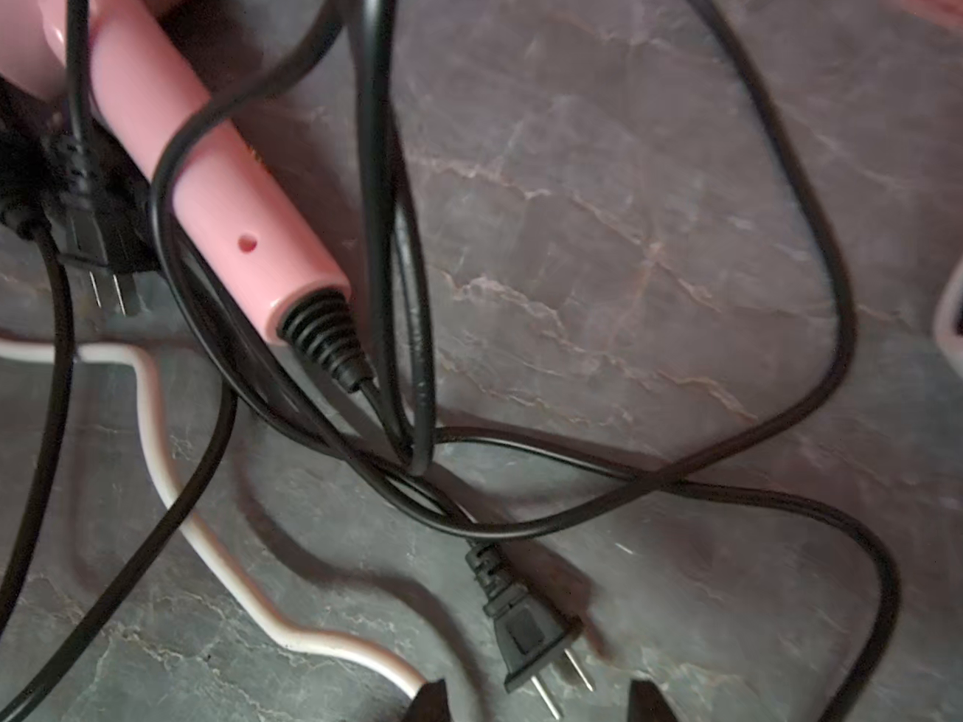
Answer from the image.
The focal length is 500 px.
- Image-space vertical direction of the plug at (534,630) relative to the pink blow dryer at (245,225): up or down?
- down
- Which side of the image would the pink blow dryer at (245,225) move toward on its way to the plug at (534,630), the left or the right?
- right
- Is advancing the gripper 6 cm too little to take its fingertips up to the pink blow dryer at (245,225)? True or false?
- true
